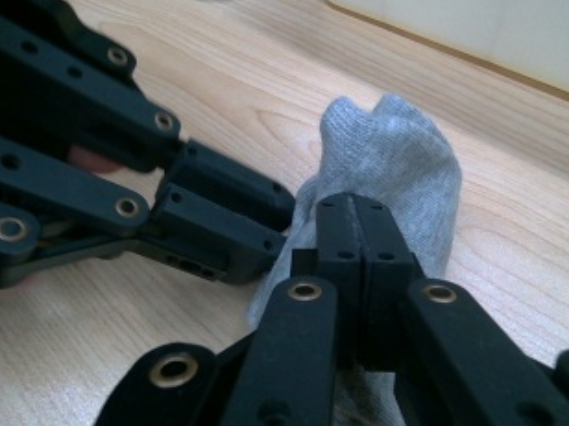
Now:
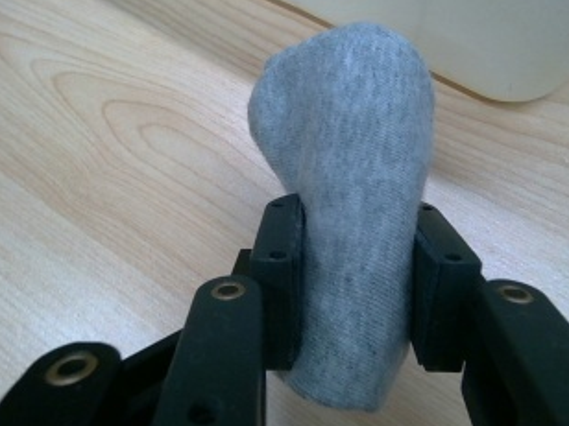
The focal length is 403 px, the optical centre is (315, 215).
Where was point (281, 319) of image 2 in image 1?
on the gripper
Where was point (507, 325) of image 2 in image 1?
on the gripper
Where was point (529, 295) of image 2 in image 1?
on the gripper
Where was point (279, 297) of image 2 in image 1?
on the gripper
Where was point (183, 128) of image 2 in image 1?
[513, 235]
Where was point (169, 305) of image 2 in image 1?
out of view
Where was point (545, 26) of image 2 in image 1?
out of view
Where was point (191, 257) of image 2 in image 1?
out of view
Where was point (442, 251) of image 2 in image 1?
on the gripper
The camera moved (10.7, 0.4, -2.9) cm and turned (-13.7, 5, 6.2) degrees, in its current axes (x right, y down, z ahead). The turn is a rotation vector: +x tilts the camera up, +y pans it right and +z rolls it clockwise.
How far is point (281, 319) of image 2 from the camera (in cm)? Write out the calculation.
In image 1: it moves with the camera, so can't triangulate
Depth by eye ≈ 7.6 cm
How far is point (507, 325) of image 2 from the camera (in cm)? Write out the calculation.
In image 1: it moves with the camera, so can't triangulate
Depth by eye ≈ 6.1 cm
